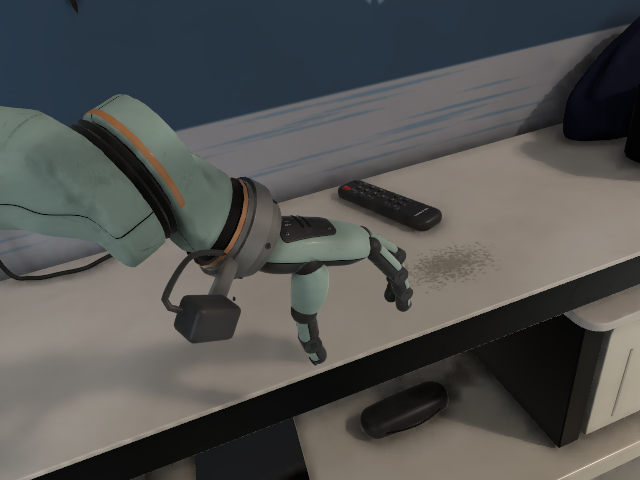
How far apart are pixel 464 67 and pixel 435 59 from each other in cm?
5.7

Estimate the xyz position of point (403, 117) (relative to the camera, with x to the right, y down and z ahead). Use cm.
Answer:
(13.4, -19.7, 76.3)

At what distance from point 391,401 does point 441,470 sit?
12.6cm

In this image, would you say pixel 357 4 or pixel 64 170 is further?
pixel 357 4

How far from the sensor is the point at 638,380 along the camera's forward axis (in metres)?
0.689

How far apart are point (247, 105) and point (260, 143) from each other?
0.059m

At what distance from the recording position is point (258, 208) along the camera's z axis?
0.902 feet

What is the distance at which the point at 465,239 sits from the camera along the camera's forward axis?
0.587 meters

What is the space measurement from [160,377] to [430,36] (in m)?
0.600

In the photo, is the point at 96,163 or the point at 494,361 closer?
the point at 96,163

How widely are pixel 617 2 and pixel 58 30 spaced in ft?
2.797

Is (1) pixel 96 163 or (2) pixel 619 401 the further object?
(2) pixel 619 401

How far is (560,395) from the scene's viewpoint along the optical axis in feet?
2.223

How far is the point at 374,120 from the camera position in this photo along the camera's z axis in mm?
748

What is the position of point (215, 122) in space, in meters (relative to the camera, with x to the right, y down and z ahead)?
(-0.147, -0.166, 0.668)

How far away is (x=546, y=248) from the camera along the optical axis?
54.9 centimetres

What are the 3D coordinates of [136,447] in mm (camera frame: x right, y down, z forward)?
(-161, 182, 416)

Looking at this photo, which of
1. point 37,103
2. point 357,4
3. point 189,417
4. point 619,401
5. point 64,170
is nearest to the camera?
point 64,170

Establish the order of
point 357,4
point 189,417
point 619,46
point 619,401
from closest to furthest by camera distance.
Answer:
point 189,417 < point 357,4 < point 619,401 < point 619,46

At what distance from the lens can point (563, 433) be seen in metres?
0.702

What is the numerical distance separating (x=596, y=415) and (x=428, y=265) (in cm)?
38.9

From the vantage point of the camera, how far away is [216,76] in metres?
0.640

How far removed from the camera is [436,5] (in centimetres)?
69.4
